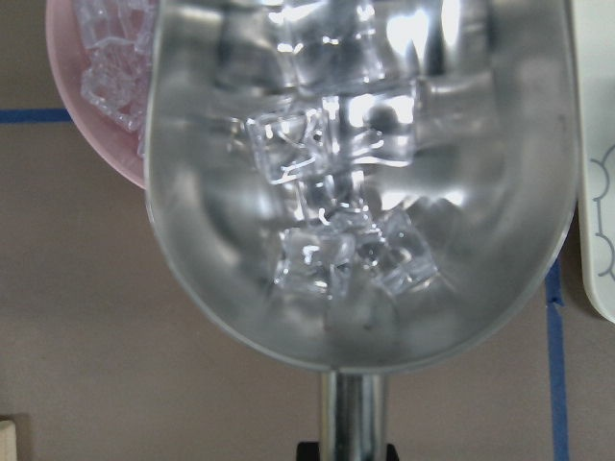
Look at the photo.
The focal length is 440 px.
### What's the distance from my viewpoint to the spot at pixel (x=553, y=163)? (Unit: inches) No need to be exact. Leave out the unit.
4

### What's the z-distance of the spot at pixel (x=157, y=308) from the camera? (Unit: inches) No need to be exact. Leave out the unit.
12

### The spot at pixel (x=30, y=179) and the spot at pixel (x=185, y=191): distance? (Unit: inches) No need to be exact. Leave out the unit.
10

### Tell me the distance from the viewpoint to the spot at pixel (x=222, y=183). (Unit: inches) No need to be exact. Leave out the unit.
4

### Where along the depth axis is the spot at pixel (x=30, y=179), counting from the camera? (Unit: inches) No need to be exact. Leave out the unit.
12

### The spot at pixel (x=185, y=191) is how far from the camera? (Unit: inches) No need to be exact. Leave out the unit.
4

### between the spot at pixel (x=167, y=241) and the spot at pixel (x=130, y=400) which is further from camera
spot at pixel (x=130, y=400)

